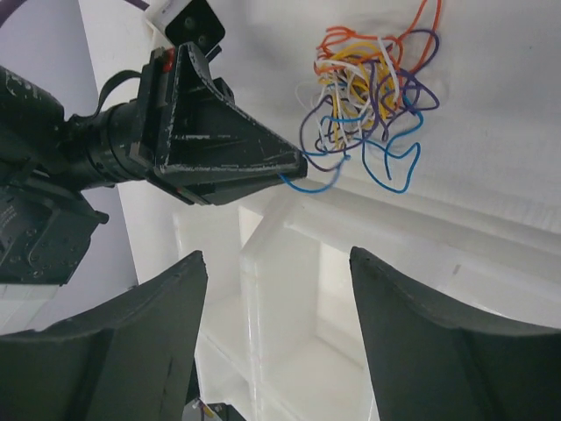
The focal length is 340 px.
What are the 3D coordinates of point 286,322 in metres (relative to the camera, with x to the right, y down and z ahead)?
(0.004, 0.099, 0.315)

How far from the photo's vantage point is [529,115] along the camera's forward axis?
0.177 m

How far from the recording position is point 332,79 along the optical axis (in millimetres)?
247

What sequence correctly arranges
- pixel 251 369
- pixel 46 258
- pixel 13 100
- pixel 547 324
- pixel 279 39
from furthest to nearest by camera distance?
pixel 251 369 > pixel 279 39 > pixel 46 258 > pixel 13 100 > pixel 547 324

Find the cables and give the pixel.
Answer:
[368, 96]

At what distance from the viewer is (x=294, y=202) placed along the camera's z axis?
0.281 meters

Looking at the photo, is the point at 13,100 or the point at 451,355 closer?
the point at 451,355

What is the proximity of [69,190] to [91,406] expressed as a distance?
0.782 feet

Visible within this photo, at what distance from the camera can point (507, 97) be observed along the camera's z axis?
182 mm

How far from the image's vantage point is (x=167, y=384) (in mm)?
97

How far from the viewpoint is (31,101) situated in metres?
0.208

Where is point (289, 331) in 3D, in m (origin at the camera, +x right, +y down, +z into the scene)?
(0.008, 0.110, 0.325)

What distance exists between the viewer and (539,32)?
6.49 inches

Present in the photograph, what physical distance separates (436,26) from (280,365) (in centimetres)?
30.0

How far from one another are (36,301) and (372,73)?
314 mm

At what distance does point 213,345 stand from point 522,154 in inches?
13.02

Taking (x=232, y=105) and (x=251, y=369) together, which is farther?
(x=251, y=369)

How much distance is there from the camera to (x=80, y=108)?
26.10 inches
